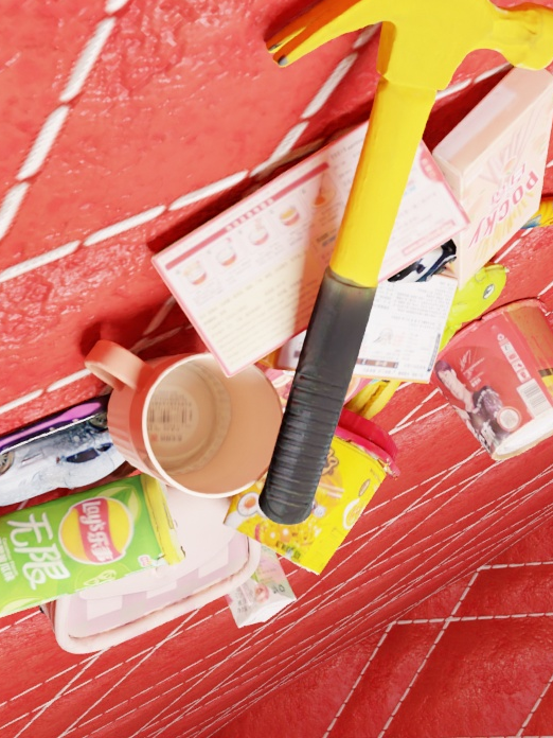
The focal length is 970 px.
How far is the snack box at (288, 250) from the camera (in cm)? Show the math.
Edges: (187, 319), (434, 161)
Physical span ≈ 15.8 cm
Span in pixels = √((434 − 187)² + (319 − 161)²) = 293 px
Distance from the camera = focal length × physical span / span in pixels = 970 × 15.8 / 293 = 52.3 cm
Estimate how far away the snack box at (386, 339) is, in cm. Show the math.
Edges: (282, 345), (437, 357)
Physical span ≈ 9.7 cm
Span in pixels = √((437 − 282)² + (357 − 345)²) = 155 px
Distance from the camera = focal length × physical span / span in pixels = 970 × 9.7 / 155 = 60.7 cm
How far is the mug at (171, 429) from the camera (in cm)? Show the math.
Edges: (107, 416), (282, 416)
Physical span ≈ 10.6 cm
Span in pixels = 282 − 107 = 175 px
Distance from the camera = focal length × physical span / span in pixels = 970 × 10.6 / 175 = 58.8 cm
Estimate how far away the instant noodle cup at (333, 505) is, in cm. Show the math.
Edges: (361, 415), (266, 547)
Physical span ≈ 13.2 cm
Span in pixels = √((361 − 266)² + (547 − 415)²) = 163 px
Distance from the camera = focal length × physical span / span in pixels = 970 × 13.2 / 163 = 78.6 cm
